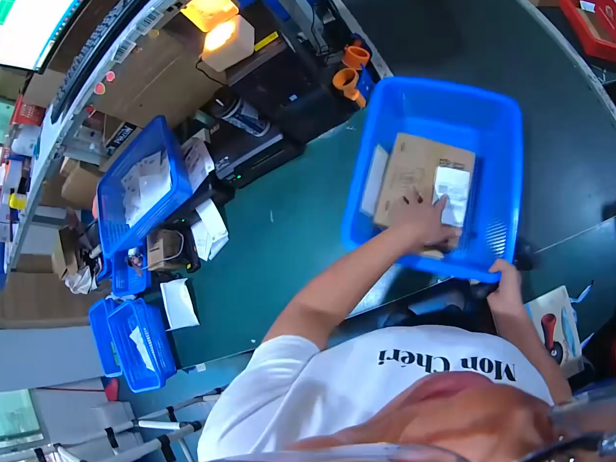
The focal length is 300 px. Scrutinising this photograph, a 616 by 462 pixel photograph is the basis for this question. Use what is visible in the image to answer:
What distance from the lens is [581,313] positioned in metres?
0.49

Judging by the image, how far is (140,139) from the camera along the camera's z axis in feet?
3.17

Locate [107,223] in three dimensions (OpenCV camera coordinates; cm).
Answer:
(-77.6, -4.7, 98.3)

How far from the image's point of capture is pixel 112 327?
3.496ft

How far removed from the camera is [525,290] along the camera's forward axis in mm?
515

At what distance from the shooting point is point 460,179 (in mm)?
602

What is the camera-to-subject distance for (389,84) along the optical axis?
0.67m

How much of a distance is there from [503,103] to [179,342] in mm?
1296

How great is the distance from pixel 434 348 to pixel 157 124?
3.553 ft

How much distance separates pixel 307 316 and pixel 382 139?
1.513 ft

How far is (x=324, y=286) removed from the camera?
43.8cm

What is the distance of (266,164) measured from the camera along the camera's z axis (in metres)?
0.89

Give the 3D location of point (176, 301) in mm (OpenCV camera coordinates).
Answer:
(-487, 251, 1011)

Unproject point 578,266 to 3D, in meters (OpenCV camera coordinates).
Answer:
(0.636, 0.066, 0.491)

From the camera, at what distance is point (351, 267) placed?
46.2 cm

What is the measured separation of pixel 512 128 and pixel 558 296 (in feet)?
1.31

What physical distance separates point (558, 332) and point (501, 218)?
12.22 inches

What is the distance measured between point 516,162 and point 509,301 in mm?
306
